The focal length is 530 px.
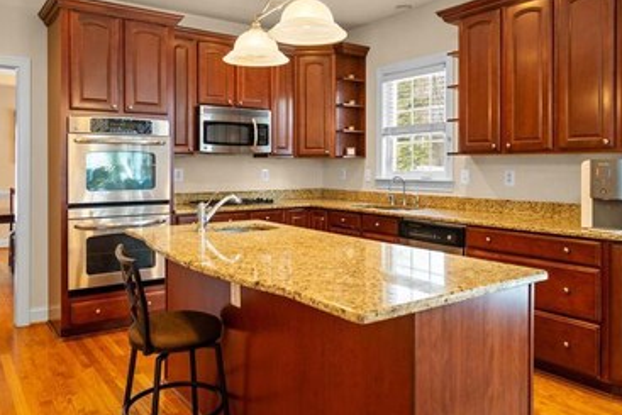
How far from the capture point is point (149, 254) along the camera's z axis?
13.8 ft

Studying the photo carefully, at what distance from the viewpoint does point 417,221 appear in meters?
3.89

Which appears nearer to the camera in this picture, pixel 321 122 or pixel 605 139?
pixel 605 139

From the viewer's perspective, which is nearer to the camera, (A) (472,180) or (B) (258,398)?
(B) (258,398)

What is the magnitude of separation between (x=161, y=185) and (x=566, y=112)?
294cm

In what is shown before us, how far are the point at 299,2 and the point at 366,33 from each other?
335 centimetres

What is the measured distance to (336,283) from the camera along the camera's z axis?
1620mm

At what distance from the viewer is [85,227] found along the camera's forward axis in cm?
388

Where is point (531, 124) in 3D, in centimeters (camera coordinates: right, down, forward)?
(144, -55, 342)

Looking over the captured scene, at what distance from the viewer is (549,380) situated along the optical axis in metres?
3.14

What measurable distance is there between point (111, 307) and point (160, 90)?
5.55ft

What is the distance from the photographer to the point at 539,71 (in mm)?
3333

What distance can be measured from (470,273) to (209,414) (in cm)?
145

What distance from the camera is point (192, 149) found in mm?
4641

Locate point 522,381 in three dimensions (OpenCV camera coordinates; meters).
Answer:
(0.71, 0.58, 1.81)

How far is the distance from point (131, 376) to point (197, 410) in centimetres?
39

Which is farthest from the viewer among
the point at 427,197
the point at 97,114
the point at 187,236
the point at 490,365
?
the point at 427,197

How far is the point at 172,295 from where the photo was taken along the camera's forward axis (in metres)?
2.93

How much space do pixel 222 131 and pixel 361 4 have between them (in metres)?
1.67

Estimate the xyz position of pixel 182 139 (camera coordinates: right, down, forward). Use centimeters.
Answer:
(-110, -59, 456)

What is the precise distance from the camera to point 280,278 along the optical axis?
65.8 inches

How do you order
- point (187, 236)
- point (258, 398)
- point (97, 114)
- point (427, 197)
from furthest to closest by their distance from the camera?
point (427, 197) > point (97, 114) > point (187, 236) > point (258, 398)

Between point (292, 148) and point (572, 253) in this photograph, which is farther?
point (292, 148)
